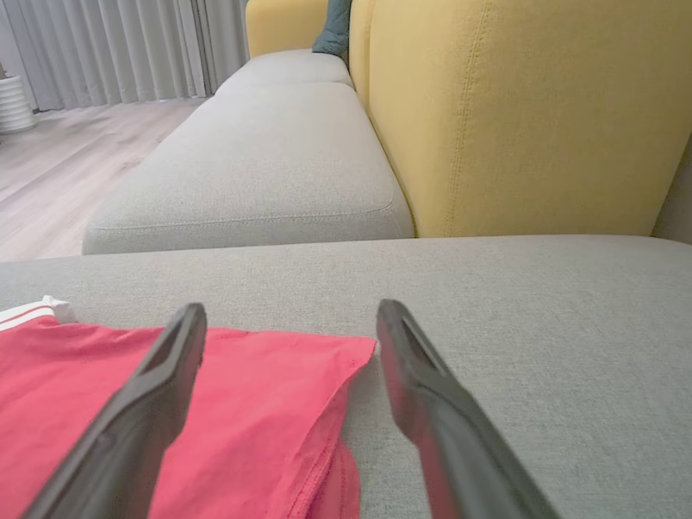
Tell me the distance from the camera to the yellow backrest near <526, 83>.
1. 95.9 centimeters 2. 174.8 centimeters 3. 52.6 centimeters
3
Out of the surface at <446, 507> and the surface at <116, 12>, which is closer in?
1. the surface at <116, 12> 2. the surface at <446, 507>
2
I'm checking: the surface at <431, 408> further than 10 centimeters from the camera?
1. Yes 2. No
2
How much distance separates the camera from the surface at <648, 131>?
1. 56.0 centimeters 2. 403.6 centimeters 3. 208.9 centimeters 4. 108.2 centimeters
1
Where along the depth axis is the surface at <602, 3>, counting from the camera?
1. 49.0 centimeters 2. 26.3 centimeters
1
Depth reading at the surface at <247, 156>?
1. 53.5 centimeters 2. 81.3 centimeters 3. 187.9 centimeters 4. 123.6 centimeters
2
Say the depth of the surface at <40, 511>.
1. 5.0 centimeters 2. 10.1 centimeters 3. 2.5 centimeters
1
